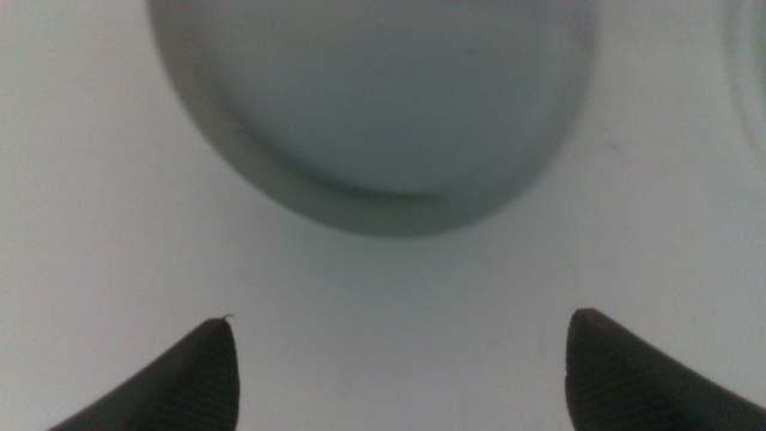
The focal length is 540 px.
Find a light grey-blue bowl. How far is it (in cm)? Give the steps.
Location: (377, 97)
Edges: (192, 118), (575, 118)
Span in the image = 575 − 192 = 383 px
Real span ≈ 17.9 cm
Depth = focal length × real span ÷ span in the image = 540 × 17.9 ÷ 383 = 25.2 cm
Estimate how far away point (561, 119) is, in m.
0.268
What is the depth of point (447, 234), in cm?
25.4
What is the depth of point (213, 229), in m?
0.224
